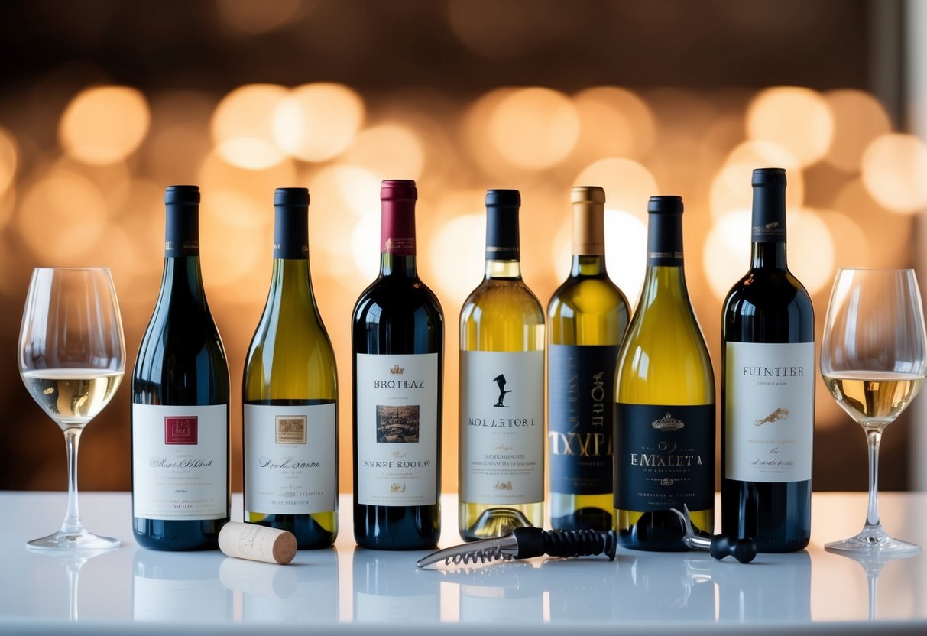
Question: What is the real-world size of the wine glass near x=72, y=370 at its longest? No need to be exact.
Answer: about 0.2 metres

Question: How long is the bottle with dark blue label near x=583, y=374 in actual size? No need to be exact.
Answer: about 0.3 metres

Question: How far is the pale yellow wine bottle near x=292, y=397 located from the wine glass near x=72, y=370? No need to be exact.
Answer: about 0.2 metres

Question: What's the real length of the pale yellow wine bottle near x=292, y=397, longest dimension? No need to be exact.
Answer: about 0.3 metres

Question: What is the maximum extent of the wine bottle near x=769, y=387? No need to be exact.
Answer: about 0.3 metres

